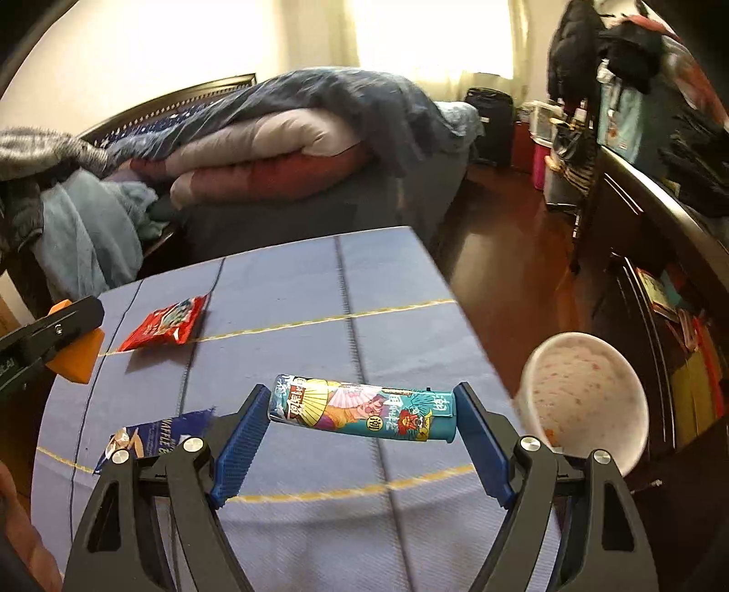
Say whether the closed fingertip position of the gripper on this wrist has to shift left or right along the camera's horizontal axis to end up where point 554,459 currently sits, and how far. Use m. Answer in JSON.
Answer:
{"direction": "right", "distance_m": 0.055}

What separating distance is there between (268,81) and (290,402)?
573 millimetres

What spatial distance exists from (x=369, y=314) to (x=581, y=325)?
102.7 centimetres

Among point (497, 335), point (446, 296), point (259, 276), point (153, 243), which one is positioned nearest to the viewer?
point (446, 296)

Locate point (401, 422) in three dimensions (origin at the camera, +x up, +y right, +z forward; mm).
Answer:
(-43, 16, 103)

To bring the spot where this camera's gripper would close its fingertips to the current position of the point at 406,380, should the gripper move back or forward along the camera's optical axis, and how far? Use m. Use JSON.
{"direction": "forward", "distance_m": 0.081}

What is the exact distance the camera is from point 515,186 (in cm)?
177.4

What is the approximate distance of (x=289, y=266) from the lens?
329 millimetres

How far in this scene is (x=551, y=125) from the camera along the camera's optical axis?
4.293 feet

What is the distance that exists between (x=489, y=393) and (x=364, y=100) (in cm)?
40.5

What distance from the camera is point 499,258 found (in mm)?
1145

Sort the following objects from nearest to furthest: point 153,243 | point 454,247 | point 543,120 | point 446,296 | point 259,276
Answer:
point 446,296, point 259,276, point 153,243, point 454,247, point 543,120

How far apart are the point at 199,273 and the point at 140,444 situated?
0.816ft

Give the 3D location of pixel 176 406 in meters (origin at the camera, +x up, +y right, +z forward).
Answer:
(-0.084, -0.166, 0.201)

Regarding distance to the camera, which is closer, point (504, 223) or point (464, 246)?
point (464, 246)

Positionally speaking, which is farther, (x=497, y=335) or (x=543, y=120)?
(x=543, y=120)

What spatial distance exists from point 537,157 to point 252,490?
244.1 cm

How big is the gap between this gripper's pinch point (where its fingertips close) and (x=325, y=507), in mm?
93

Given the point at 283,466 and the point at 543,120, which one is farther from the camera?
the point at 543,120

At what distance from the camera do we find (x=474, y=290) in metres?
1.02

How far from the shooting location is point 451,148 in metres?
0.85

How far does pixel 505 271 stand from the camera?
1.09 m

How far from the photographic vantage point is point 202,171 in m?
0.51

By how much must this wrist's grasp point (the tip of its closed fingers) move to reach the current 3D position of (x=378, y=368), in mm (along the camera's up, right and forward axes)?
(-8, 14, 91)

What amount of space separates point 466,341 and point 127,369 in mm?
362

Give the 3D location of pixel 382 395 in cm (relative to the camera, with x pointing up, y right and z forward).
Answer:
(-3.4, 0.9, 11.0)

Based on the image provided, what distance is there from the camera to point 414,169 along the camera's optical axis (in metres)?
0.42
